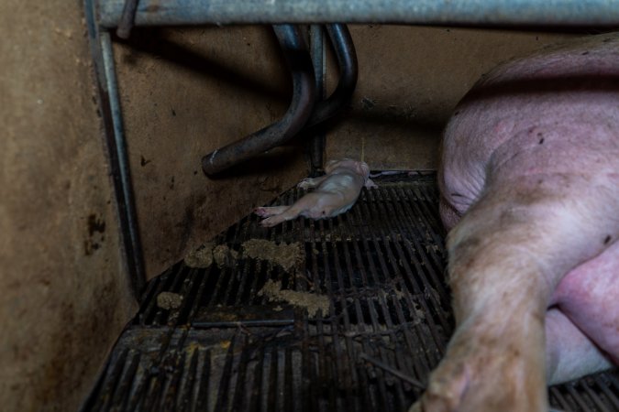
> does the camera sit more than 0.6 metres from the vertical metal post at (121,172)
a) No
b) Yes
b)
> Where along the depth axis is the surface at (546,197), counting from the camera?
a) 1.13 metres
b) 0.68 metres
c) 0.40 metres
a)
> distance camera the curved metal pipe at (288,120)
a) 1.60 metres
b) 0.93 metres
a)
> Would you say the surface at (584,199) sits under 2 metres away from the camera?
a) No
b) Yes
b)
